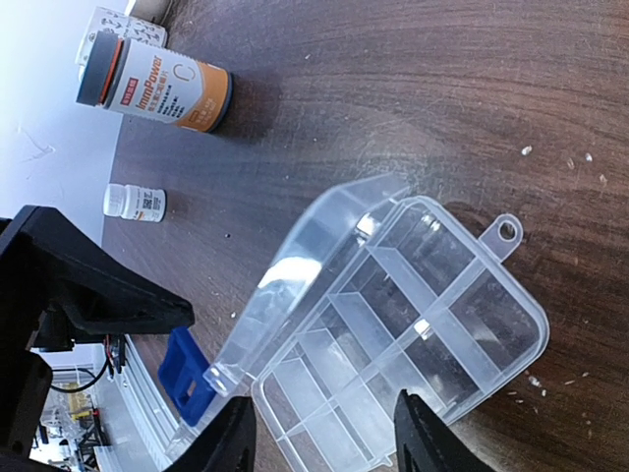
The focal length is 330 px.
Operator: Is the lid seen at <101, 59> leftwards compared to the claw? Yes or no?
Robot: Yes.
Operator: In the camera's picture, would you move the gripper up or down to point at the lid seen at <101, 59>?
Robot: Up.
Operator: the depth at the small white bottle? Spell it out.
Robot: Twenty-seven centimetres.
